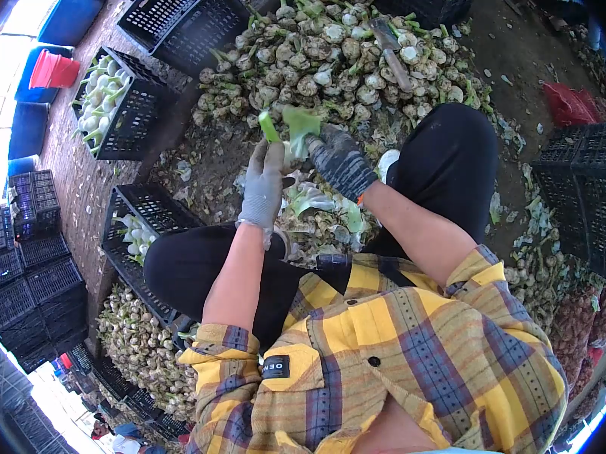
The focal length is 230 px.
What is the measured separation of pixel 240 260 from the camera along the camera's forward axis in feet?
0.988

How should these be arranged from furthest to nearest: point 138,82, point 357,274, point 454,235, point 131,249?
point 131,249
point 138,82
point 357,274
point 454,235

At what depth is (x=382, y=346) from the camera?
0.201 meters

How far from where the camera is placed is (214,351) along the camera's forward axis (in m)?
0.251

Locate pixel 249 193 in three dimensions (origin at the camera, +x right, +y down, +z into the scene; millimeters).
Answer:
(-74, -46, 316)

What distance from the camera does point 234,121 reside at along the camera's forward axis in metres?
0.710

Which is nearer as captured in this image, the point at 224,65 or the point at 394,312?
the point at 394,312

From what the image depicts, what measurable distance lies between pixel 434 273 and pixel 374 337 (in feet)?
0.457

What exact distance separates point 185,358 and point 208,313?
0.077 metres

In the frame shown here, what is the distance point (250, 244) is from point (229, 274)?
0.163ft

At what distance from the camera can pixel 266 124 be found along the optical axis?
0.311m

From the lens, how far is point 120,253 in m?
0.744

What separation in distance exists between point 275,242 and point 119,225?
0.709 meters

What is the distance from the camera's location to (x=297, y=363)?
20.8cm

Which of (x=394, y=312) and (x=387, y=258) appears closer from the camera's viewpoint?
(x=394, y=312)

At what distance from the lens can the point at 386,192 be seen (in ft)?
0.923

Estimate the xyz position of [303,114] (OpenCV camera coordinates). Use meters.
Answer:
(0.002, -0.153, 0.292)

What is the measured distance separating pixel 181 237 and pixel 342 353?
27.0cm

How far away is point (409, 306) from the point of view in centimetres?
21.8

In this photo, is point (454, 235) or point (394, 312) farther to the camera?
point (454, 235)

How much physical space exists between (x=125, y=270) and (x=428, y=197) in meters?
0.976

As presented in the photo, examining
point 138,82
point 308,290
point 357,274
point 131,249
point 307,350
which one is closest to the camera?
point 307,350

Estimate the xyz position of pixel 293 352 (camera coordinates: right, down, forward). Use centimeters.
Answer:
(-0.9, 13.3, 22.1)
